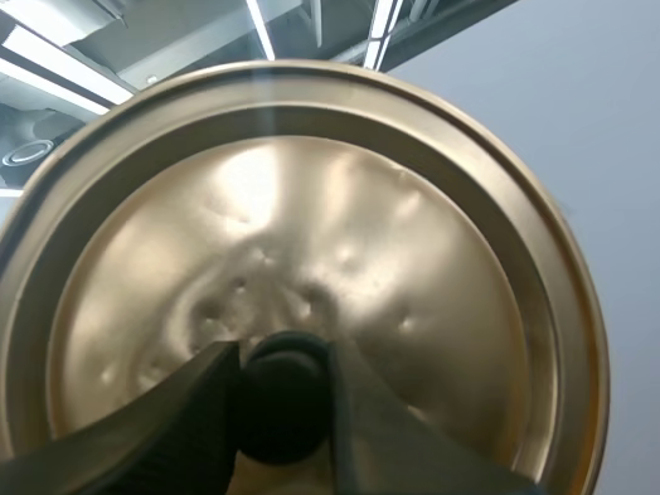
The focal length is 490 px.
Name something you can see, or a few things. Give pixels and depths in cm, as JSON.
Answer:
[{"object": "lid", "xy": [304, 228], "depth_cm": 14.7}]

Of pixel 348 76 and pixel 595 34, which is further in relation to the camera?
pixel 595 34

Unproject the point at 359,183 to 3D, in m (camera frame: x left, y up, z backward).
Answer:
(-0.009, 0.020, -0.150)

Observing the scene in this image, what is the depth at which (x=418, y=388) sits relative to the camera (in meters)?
0.14

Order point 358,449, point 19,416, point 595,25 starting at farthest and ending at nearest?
point 595,25, point 19,416, point 358,449

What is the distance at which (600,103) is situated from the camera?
388mm

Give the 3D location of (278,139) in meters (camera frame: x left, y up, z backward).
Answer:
(0.016, 0.034, -0.153)

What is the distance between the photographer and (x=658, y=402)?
423mm

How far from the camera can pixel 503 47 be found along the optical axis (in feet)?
1.25

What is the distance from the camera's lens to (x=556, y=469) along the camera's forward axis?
0.445ft

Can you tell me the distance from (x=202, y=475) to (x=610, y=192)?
401 millimetres

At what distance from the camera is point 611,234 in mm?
399

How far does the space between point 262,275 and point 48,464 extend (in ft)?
0.27

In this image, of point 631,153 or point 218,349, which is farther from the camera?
point 631,153

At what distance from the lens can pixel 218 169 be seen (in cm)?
15.1

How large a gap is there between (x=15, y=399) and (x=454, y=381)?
123mm

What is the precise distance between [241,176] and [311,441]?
3.09 inches

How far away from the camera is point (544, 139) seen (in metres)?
0.39
